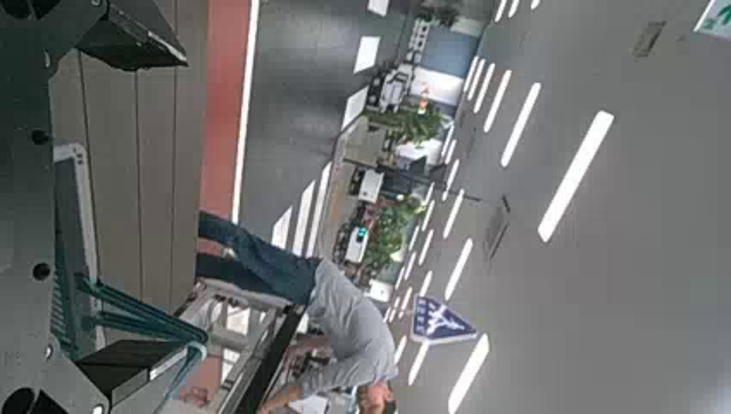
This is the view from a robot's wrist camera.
- farther of pixel (x=297, y=276) and pixel (x=104, y=78): Pixel (x=297, y=276).
- more distant: pixel (x=238, y=254) or pixel (x=176, y=109): Pixel (x=238, y=254).
- Distance (pixel (x=292, y=297), pixel (x=157, y=269)): 1.21m.
- proximity winner pixel (x=274, y=263) vs pixel (x=157, y=269): Pixel (x=157, y=269).
- distance camera to pixel (x=292, y=297): 1.89m.
- pixel (x=297, y=276) / pixel (x=104, y=78) distance: 1.51m.
